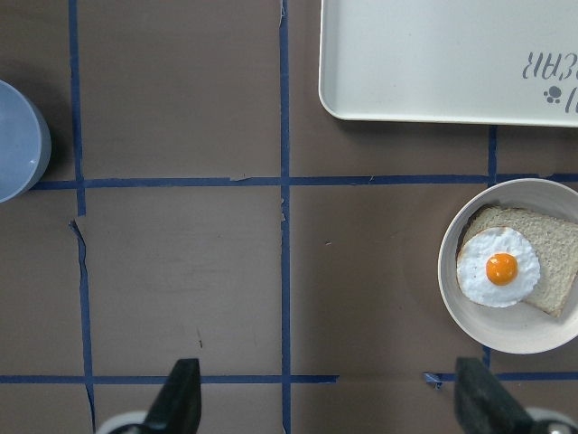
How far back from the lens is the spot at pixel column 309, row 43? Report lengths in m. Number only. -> 0.482
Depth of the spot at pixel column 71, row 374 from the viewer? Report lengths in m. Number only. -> 0.514
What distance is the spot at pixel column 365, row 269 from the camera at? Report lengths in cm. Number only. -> 50.1
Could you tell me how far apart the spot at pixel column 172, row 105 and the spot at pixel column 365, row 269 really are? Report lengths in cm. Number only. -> 29.9
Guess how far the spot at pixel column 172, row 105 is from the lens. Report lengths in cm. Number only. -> 48.9
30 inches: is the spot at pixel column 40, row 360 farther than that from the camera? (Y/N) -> N.
